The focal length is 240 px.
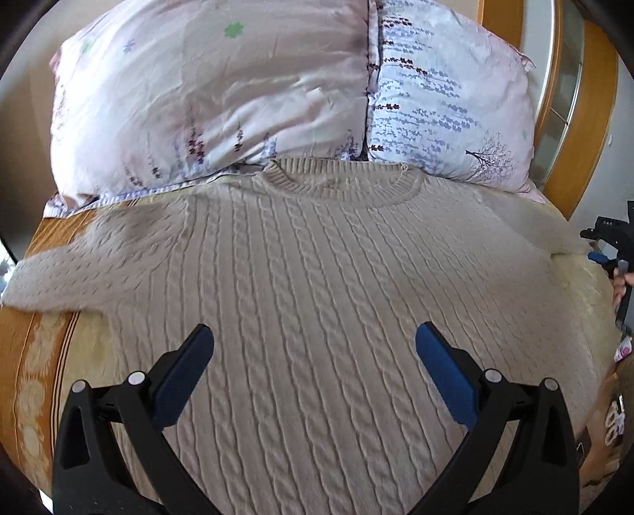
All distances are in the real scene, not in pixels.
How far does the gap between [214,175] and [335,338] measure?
266 millimetres

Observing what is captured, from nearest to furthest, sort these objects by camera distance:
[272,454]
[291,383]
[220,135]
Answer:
[272,454] < [291,383] < [220,135]

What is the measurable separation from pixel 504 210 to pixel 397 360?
32.6 cm

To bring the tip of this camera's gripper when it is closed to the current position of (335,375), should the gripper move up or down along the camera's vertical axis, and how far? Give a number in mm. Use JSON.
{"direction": "down", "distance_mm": 39}

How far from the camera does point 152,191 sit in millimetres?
280

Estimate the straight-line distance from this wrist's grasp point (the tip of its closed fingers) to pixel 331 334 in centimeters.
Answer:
3.8

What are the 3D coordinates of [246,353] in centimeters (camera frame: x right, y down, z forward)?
(-4.5, 6.2, 14.7)

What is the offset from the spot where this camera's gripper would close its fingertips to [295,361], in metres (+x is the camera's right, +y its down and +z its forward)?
(-0.013, 0.031, 0.016)

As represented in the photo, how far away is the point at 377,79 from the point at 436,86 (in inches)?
3.61

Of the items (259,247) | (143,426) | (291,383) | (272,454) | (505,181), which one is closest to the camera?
(143,426)

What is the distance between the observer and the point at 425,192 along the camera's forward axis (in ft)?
0.998

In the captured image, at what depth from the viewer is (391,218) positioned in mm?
259

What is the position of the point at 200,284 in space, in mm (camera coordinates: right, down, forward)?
(-93, 21, 180)

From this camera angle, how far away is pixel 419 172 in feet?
1.026

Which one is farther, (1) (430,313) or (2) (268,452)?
(1) (430,313)

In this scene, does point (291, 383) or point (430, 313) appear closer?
point (291, 383)

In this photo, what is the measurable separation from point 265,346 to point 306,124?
25.8cm

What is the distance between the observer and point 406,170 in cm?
30.7

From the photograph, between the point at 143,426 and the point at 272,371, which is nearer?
the point at 143,426

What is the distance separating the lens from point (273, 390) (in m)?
0.132

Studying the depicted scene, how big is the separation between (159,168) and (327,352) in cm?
29.1

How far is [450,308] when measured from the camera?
0.180 m

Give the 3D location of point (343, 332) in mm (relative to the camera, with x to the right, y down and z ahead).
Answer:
(19, 51, 163)

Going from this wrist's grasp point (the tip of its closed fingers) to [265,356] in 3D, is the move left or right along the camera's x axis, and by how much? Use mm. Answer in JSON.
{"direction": "left", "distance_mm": 32}

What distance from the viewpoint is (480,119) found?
272 mm

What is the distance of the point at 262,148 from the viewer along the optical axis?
0.279 m
